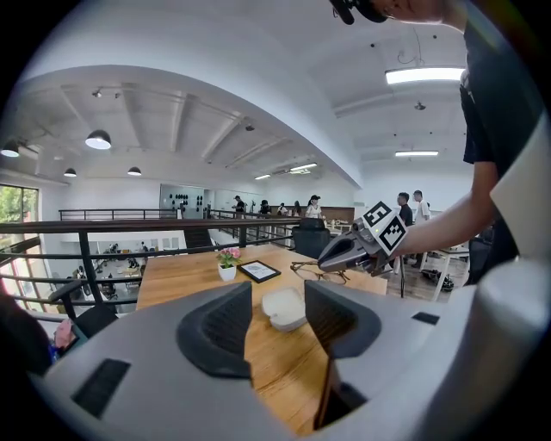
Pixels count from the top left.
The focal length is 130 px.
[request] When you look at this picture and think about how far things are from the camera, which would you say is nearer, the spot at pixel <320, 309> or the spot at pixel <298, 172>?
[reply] the spot at pixel <320, 309>
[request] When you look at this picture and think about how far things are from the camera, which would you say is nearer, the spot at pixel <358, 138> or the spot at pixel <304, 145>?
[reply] the spot at pixel <304, 145>
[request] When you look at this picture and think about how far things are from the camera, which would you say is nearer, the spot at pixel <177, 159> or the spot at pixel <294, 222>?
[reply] the spot at pixel <294, 222>
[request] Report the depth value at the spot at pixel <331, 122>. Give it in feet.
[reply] 7.5 feet
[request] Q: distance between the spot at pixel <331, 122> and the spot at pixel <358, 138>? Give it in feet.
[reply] 5.5 feet
